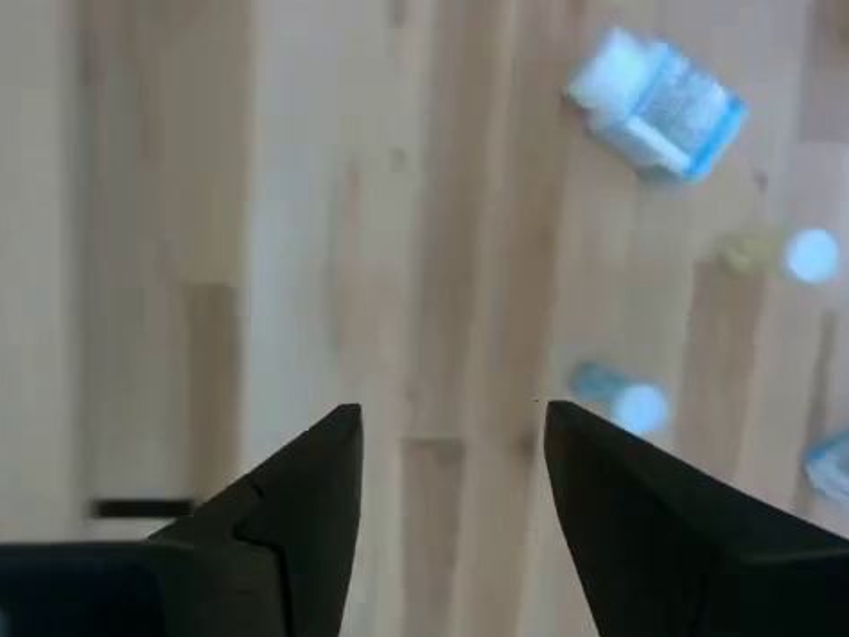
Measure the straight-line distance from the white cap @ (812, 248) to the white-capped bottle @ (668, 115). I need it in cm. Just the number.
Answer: 9.7
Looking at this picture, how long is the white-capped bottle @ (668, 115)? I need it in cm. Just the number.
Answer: 8.2
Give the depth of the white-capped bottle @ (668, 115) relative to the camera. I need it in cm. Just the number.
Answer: 29.1
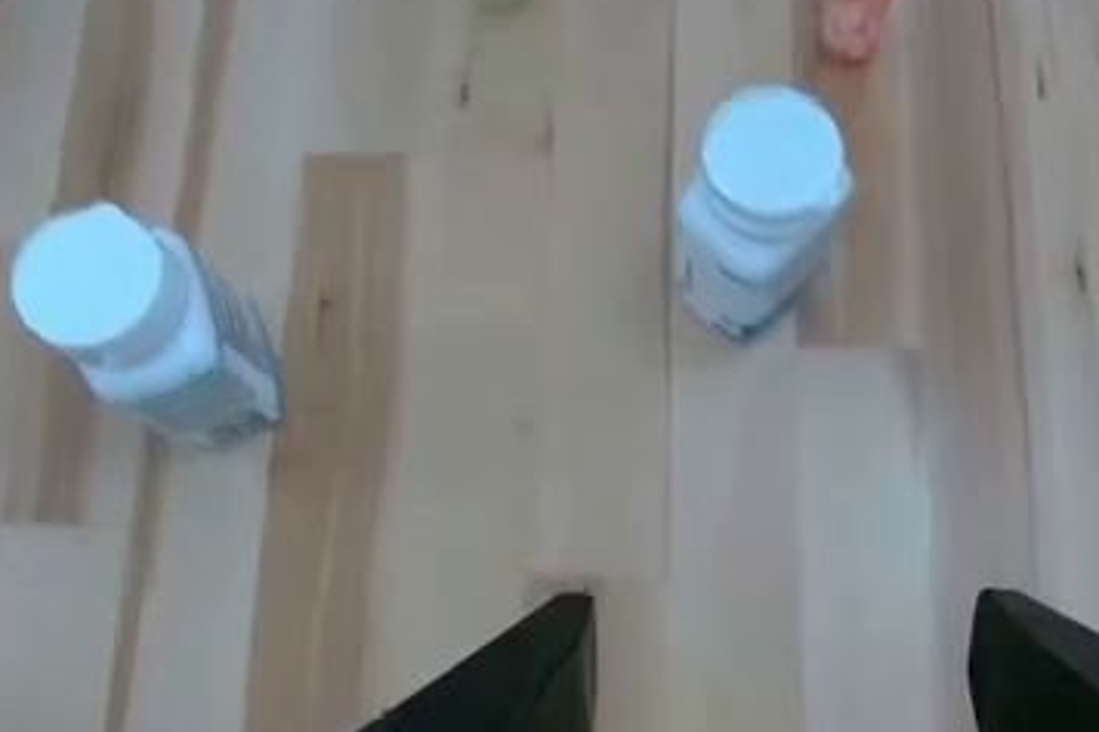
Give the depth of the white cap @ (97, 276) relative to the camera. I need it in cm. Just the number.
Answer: 26.1
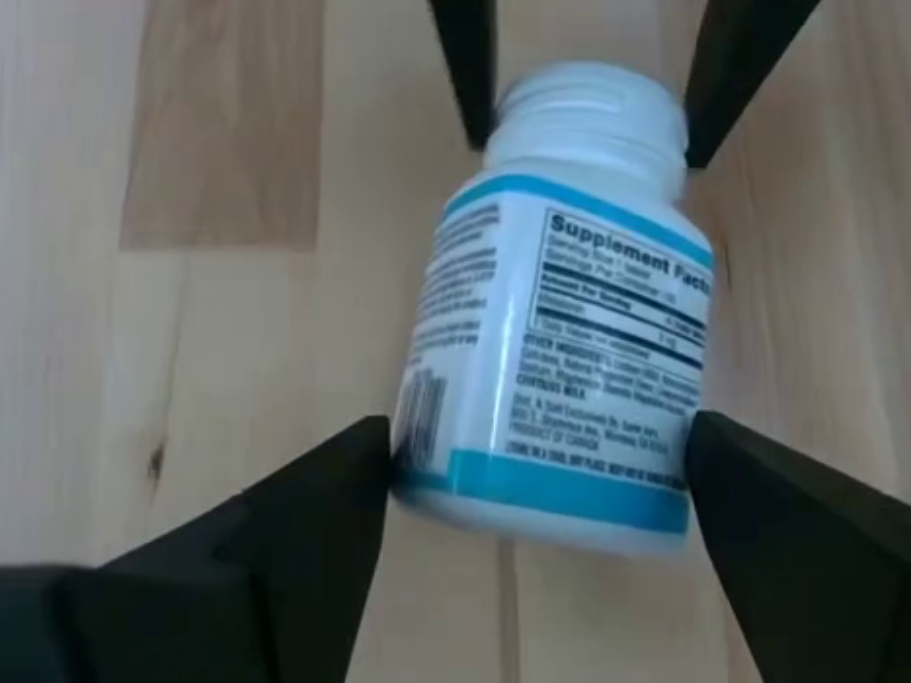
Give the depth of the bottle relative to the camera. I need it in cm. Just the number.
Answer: 9.4
